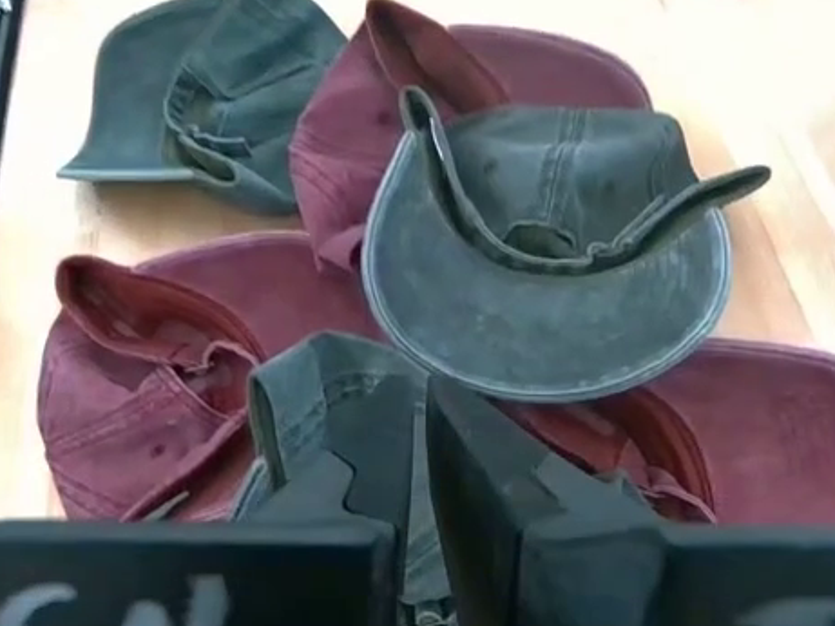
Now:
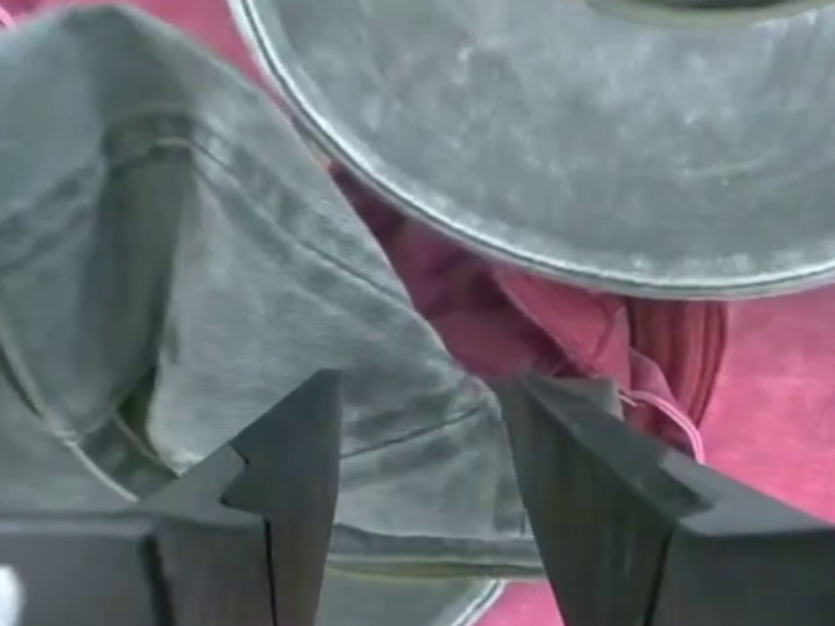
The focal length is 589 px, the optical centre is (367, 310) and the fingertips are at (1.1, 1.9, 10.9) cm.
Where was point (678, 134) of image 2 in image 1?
[590, 327]
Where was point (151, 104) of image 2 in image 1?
[341, 372]
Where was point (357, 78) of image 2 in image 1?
[433, 336]
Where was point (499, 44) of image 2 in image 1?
[495, 310]
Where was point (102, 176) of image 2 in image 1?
[325, 406]
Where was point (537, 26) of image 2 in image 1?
[512, 298]
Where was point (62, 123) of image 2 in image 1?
[311, 383]
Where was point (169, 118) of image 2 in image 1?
[350, 377]
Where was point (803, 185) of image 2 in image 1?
[647, 333]
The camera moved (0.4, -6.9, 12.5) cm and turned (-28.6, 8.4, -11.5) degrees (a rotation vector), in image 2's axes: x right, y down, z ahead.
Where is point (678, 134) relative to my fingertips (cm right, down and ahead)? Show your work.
In image 1: (590, 327)
Lens distortion: small
With the camera's turn undone = (590, 327) rotated by (28.6, -8.4, 11.5) degrees = (534, 60)
Shift in x = 534 - 678 = -144 px
Pixels from centre = 534 - 367 = 167 px
Depth = (focal length * move right - pixels from centre * move ahead) / shift = (589 * 0.4 - 167 * 12.5) / (-144) = (235.6 - 2087.5) / (-144) = -1851.9 / (-144) = 12.9 cm
Right of the camera = (x - centre x) * depth / focal length = (678 - 367) * 12.9 / 589 = 6.8 cm
Down from the camera = (y - centre y) * depth / focal length = (134 - 310) * 12.9 / 589 = -3.9 cm
Offset = (right, down, depth) - fingertips = (6.8, -3.9, 12.9) - (1.1, 1.9, 10.9) = (5.7, -5.8, 2.0) cm
Between the fingers? no
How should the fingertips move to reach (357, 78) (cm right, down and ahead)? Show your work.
In image 1: (433, 336)
Lens distortion: small
With the camera's turn undone = (433, 336) rotated by (28.6, -8.4, 11.5) degrees = (372, 30)
Shift in y = 30 - 78 = -48 px
Pixels from centre = 30 - 310 = -280 px
Depth = (focal length * move down - pixels from centre * move ahead) / shift = (589 * (-6.9) - (-280) * 12.5) / (-48) = (-4064.1 - (-3500)) / (-48) = -564.1 / (-48) = 11.8 cm
Right of the camera = (x - centre x) * depth / focal length = (357 - 367) * 11.8 / 589 = -0.2 cm
Down from the camera = (y - centre y) * depth / focal length = (78 - 310) * 11.8 / 589 = -4.6 cm
Offset = (right, down, depth) - fingertips = (-0.2, -4.6, 11.8) - (1.1, 1.9, 10.9) = (-1.3, -6.5, 0.9) cm
Between the fingers? no
